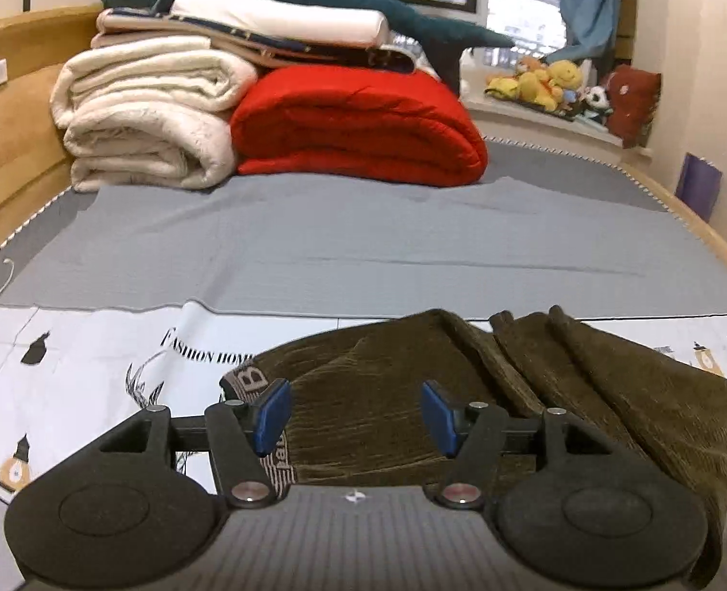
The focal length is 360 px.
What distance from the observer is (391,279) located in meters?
0.528

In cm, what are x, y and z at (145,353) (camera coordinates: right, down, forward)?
(-26.4, 6.9, 37.1)

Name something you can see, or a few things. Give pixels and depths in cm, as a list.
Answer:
- printed sheet [89,364]: 35.8 cm

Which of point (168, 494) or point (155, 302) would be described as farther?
point (155, 302)

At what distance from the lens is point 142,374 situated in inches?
13.35

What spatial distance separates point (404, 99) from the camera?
25.82 inches

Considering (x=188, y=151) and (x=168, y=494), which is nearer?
(x=168, y=494)

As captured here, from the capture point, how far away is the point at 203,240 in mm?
583

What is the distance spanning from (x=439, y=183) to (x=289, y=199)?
0.340 metres

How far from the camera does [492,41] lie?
27.34 inches

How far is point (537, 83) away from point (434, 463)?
5.182 feet

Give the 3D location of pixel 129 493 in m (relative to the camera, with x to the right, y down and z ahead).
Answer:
(-0.045, 0.038, 0.050)

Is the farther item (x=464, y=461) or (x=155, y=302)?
(x=155, y=302)

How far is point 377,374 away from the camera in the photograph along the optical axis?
1.195 feet

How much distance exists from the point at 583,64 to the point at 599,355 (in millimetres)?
1721

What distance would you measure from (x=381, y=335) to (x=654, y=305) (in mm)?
543

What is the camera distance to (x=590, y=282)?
55.5 cm

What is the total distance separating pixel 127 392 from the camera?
0.329m
